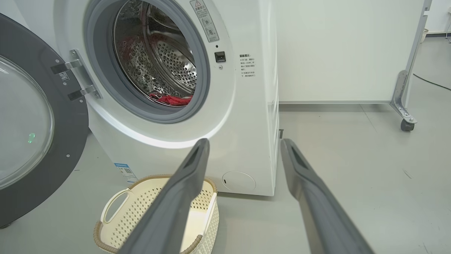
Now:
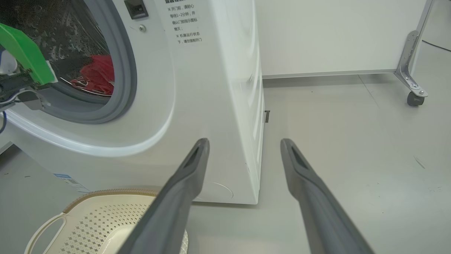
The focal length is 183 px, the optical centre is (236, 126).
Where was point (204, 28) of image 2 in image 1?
[257, 70]
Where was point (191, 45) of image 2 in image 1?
[248, 78]
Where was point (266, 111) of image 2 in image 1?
[281, 129]
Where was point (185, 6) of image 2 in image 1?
[249, 59]
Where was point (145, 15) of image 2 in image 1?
[224, 60]
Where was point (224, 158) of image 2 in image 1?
[254, 153]
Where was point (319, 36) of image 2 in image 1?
[326, 72]
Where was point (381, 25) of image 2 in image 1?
[376, 65]
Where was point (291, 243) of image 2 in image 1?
[300, 227]
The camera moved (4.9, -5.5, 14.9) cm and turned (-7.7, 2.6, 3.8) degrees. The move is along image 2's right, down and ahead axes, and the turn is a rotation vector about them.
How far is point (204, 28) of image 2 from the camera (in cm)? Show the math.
Same point in image 1: (257, 70)
Lens distortion: small
With the camera's turn undone = (257, 70) rotated by (7.7, -2.6, -3.8) degrees = (245, 41)
Shift in x = 245 - 204 = 41 px
Pixels from centre = 245 - 236 = 9 px
Depth = (focal length × move right - pixels from centre × move ahead) / shift = (183 × 4.9 - 9 × 14.9) / 41 = (896.7 - 134.1) / 41 = 762.6 / 41 = 18.6 cm
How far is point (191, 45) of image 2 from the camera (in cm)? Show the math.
Same point in image 1: (248, 78)
Lens distortion: small
With the camera's turn undone = (248, 78) rotated by (7.7, -2.6, -3.8) degrees = (236, 50)
Shift in x = 236 - 191 = 45 px
Pixels from centre = 236 - 236 = 0 px
Depth = (focal length × move right - pixels from centre × move ahead) / shift = (183 × 4.9 - 0 × 14.9) / 45 = (896.7 - 0) / 45 = 896.7 / 45 = 19.9 cm
